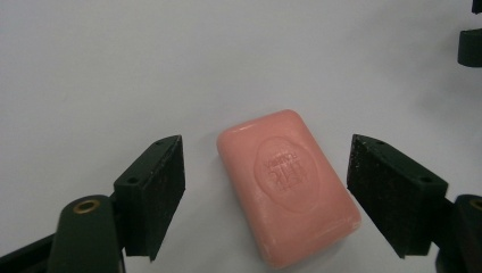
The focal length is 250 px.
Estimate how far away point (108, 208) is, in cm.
6.4
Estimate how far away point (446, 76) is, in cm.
20.0
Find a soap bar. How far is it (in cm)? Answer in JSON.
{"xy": [300, 209], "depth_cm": 11.8}
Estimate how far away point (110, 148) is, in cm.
16.1
